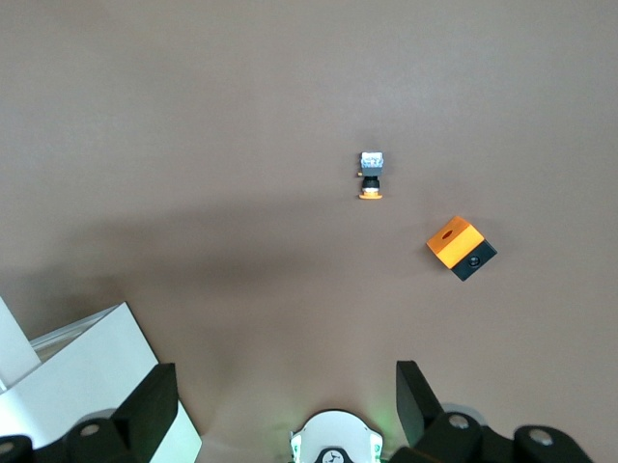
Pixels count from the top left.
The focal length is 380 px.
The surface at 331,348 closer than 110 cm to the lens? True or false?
True

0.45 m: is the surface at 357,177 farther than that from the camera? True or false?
True

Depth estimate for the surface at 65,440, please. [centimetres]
It's 10.1 cm away.

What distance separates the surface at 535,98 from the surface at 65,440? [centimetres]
Estimated: 69.0 cm.

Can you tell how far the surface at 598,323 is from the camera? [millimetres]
The surface at 598,323 sits about 666 mm away.

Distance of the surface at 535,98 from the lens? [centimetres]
58.1 cm.

